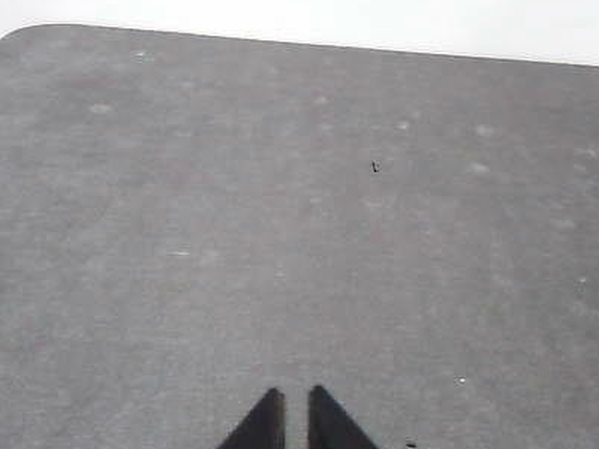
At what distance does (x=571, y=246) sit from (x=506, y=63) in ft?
1.130

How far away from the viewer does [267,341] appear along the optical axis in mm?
311

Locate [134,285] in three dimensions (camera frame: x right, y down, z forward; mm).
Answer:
(-83, 30, 339)

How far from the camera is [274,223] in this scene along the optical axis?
401 mm

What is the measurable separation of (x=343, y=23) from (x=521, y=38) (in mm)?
181

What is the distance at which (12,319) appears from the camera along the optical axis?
1.022 ft

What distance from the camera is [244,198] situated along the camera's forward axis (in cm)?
42.3

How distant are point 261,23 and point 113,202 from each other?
0.351m

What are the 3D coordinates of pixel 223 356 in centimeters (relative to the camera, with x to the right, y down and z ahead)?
(-3.4, 5.9, 30.0)

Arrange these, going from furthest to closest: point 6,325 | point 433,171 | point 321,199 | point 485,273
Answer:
point 433,171 > point 321,199 > point 485,273 > point 6,325

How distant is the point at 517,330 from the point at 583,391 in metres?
0.044

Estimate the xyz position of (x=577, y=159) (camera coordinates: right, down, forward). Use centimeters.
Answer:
(20.6, -4.8, 50.9)

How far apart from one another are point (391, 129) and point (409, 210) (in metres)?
0.127

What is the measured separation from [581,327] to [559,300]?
0.071 feet

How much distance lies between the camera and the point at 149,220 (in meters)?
0.392

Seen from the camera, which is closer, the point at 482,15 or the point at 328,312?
the point at 328,312

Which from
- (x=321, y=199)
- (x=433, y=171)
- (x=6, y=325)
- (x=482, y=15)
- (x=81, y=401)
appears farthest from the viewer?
(x=482, y=15)

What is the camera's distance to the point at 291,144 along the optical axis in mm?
496

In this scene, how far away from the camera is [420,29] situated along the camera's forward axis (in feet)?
2.279

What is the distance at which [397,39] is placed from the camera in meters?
0.700

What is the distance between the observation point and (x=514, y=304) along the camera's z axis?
34.9 cm

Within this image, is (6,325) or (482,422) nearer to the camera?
(482,422)

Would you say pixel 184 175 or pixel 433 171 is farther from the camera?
pixel 433 171
